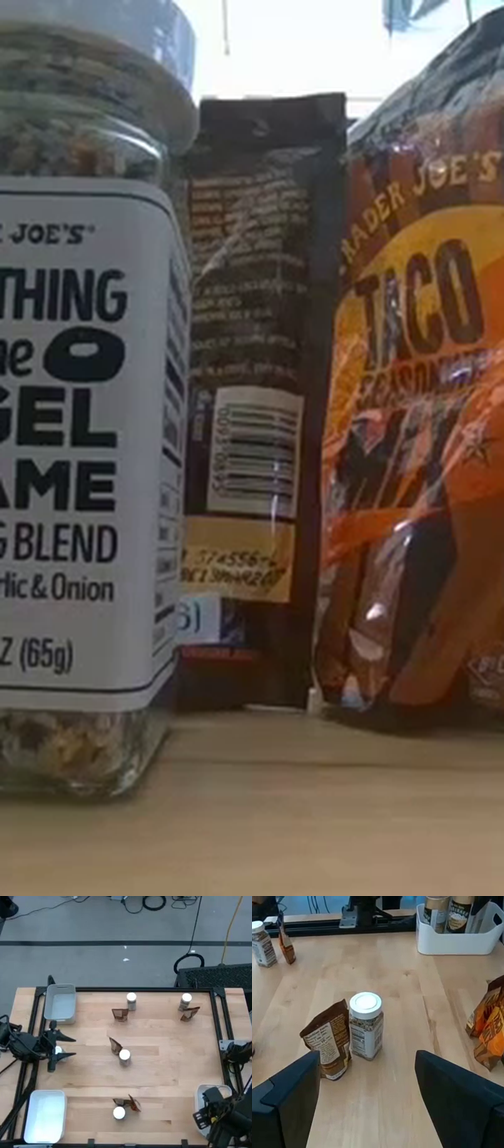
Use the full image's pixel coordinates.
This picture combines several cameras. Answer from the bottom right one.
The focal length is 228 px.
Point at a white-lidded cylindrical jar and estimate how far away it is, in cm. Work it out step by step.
Location: (365, 1029)
Opposite edges: (349, 1025), (383, 1025)
Span in the image = 383 - 349 = 34 px
Physical span: about 5.0 cm
Distance from the camera = focal length * physical span / span in the image = 228 * 5.0 / 34 = 33.5 cm
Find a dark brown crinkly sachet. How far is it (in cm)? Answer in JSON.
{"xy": [328, 1038], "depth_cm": 30.6}
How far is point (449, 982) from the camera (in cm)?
49.3
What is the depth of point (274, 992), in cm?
52.3
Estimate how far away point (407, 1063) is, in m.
0.363
